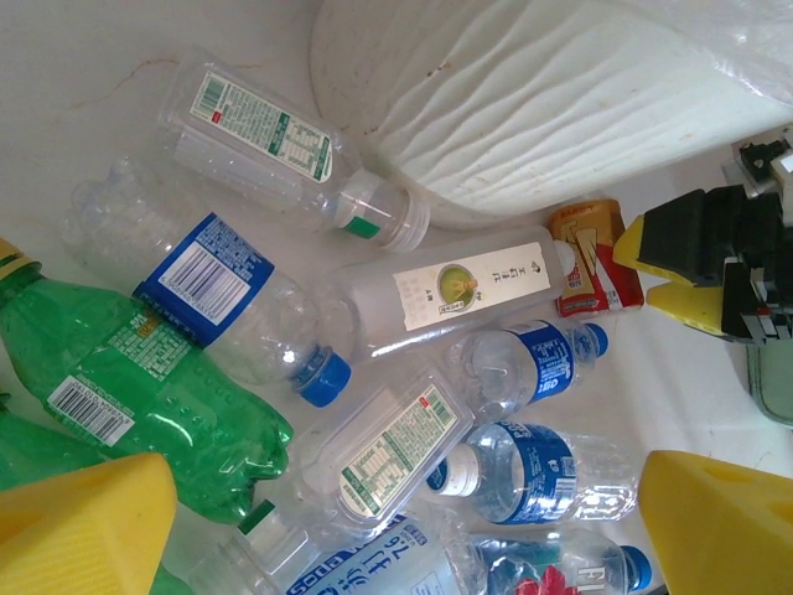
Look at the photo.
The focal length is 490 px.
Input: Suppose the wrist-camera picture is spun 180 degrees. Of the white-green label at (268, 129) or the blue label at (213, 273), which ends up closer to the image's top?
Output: the blue label
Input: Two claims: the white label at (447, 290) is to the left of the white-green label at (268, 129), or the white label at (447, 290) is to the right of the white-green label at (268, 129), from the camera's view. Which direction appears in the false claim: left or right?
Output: left
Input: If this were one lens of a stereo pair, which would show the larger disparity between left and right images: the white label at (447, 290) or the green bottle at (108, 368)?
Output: the green bottle
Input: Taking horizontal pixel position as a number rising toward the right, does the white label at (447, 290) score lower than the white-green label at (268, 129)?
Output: no
